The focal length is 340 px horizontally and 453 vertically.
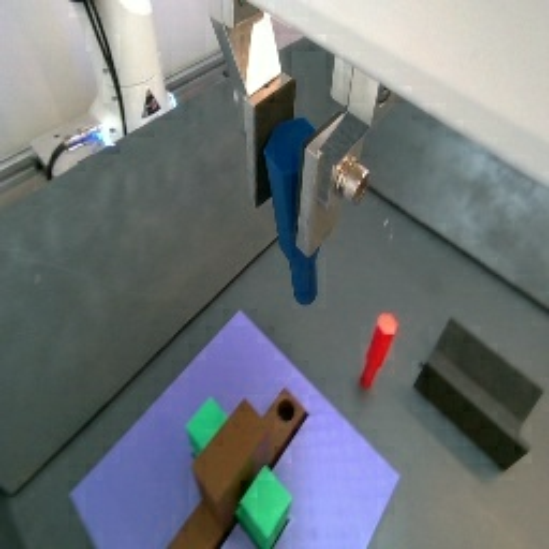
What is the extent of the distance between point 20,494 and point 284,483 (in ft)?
0.967

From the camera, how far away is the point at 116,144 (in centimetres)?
43.2

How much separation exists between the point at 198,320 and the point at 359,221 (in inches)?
12.45

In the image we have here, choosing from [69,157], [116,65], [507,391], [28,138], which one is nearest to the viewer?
[507,391]

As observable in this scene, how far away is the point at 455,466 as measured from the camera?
395 millimetres

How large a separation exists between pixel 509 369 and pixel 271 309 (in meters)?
0.318

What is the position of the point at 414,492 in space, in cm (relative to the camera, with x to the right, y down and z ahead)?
(16.8, 18.4, 38.0)

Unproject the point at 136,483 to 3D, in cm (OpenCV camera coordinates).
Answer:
(-13.0, 15.3, 32.8)

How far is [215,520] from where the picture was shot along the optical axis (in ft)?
0.988

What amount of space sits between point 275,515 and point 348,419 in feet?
0.595

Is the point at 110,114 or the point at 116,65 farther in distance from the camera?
the point at 110,114

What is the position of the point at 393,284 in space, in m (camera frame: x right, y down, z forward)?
(0.201, 0.009, 0.536)

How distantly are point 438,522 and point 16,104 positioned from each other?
3.222 feet

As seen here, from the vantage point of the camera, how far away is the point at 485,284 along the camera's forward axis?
0.540 m

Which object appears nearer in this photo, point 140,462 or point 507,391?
point 140,462

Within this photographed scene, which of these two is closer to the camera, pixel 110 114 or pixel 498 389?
pixel 498 389

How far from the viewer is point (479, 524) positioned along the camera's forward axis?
364 mm

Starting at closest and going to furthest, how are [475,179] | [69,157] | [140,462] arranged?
[140,462]
[475,179]
[69,157]

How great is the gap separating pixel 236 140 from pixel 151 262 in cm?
20.0

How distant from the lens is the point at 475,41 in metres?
0.057

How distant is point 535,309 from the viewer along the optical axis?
51.6 centimetres

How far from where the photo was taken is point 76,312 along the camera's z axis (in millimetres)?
402

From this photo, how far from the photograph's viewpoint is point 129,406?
425 millimetres
